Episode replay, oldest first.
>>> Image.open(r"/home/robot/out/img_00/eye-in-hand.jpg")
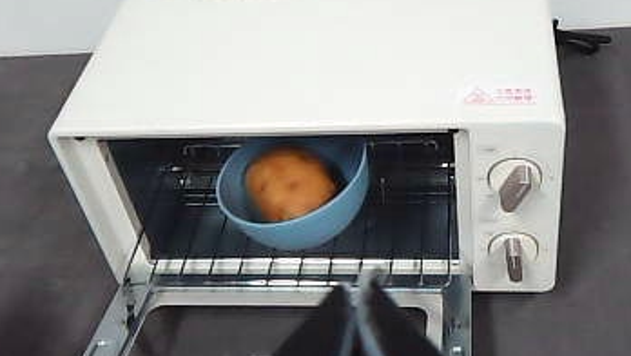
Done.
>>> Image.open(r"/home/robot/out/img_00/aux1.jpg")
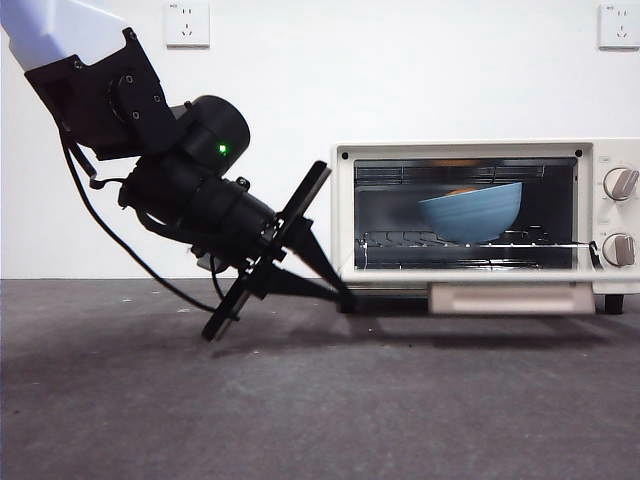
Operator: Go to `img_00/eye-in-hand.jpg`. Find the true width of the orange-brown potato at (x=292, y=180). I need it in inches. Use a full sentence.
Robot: A grasp on the orange-brown potato at (x=292, y=180) requires a jaw opening of about 2.5 inches.
